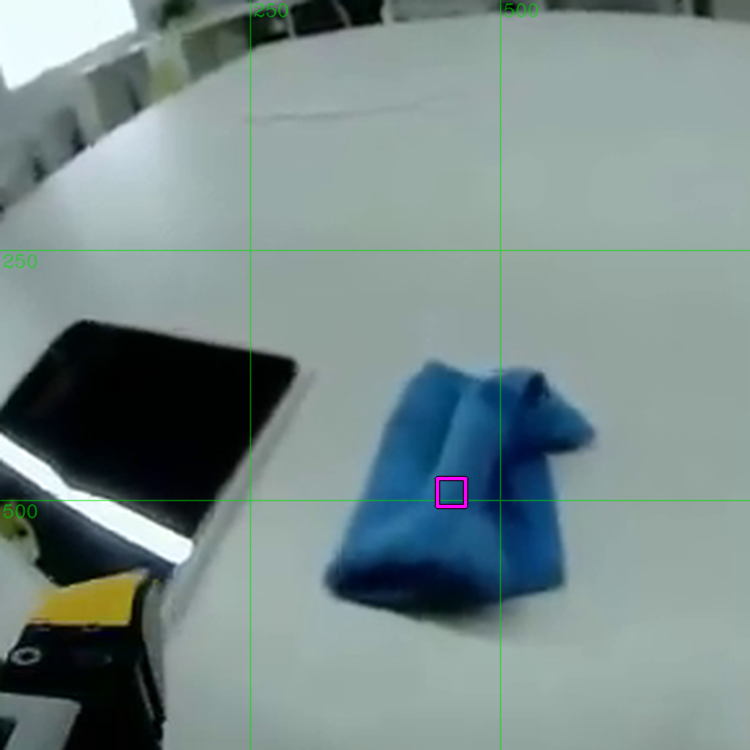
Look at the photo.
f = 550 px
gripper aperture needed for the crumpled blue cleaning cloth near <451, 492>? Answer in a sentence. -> For the crumpled blue cleaning cloth near <451, 492>, the width is 7.1 cm.
